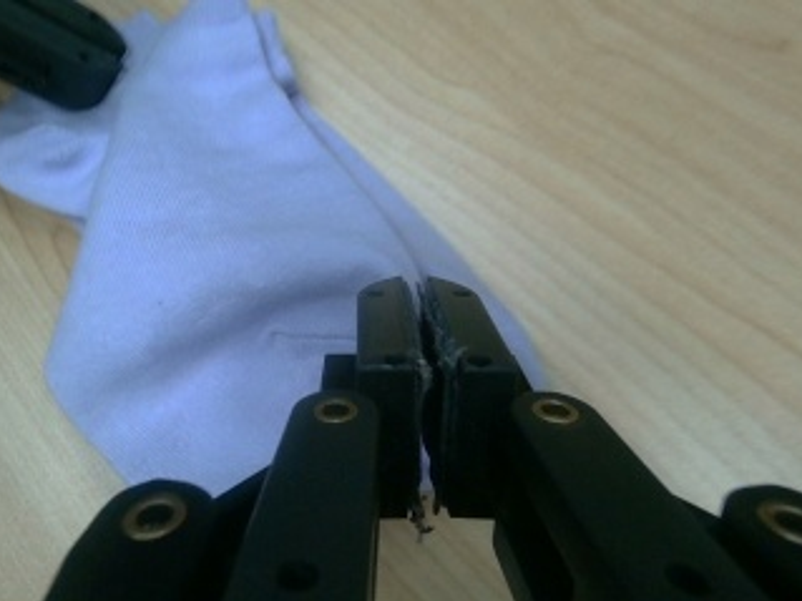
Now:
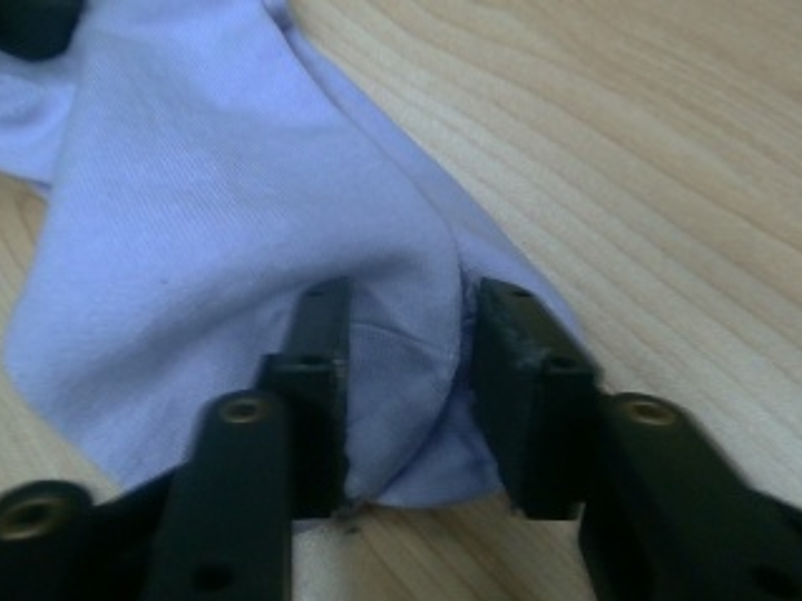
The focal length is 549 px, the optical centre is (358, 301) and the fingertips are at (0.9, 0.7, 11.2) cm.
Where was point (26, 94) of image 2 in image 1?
[69, 141]
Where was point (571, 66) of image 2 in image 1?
[525, 139]
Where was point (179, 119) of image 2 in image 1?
[186, 162]
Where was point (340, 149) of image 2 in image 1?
[321, 185]
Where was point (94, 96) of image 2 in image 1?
[125, 145]
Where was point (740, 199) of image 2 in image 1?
[656, 252]
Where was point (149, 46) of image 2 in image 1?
[170, 101]
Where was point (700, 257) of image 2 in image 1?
[625, 297]
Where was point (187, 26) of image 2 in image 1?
[207, 87]
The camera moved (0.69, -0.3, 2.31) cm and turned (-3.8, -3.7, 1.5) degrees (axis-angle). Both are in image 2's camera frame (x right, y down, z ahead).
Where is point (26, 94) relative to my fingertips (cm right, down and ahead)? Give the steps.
Match in image 1: (69, 141)
Lens distortion: small
Without the rotation = (69, 141) rotated by (3.8, 3.7, -1.5) degrees = (103, 114)
Shift in x = 103 - 26 = 77 px
Pixels from centre = 103 - 358 = -255 px
Depth = (focal length · move right - pixels from centre · move ahead) / shift = (549 · 0.69 - (-255) · 2.31) / 77 = (378.81 - (-589.05)) / 77 = 967.86 / 77 = 12.6 cm
Right of the camera = (x - centre x) · depth / focal length = (26 - 358) · 12.6 / 549 = -7.6 cm
Down from the camera = (y - centre y) · depth / focal length = (94 - 301) · 12.6 / 549 = -4.8 cm
From the fingertips = (right, down, depth) - fingertips = (-7.6, -4.8, 12.6) - (0.9, 0.7, 11.2) = (-8.5, -5.5, 1.4) cm
Would the fingertips close on that exact spot? no
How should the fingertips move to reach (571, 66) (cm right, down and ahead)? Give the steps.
Match in image 1: (525, 139)
Lens distortion: small
Without the rotation = (525, 139) rotated by (3.8, 3.7, -1.5) degrees = (564, 89)
Shift in y = 89 - 66 = 23 px
Pixels from centre = 89 - 301 = -212 px
Depth = (focal length · move down - pixels from centre · move ahead) / shift = (549 · (-0.3) - (-212) · 2.31) / 23 = (-164.7 - (-489.72)) / 23 = 325.02 / 23 = 14.1 cm
Right of the camera = (x - centre x) · depth / focal length = (571 - 358) · 14.1 / 549 = 5.5 cm
Down from the camera = (y - centre y) · depth / focal length = (66 - 301) · 14.1 / 549 = -6.0 cm
From the fingertips = (right, down, depth) - fingertips = (5.5, -6.0, 14.1) - (0.9, 0.7, 11.2) = (4.6, -6.7, 2.9) cm
Would the fingertips close on that exact spot? no
